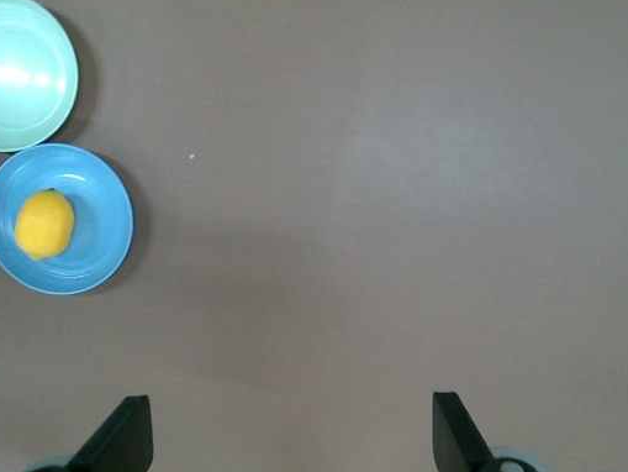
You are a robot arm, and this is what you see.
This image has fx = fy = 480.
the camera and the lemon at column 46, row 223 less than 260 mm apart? No.
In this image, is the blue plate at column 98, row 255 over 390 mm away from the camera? Yes.
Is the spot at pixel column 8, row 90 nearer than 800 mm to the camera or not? Yes.
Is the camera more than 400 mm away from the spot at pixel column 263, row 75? Yes.
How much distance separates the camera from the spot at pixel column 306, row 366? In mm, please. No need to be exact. About 670 mm.
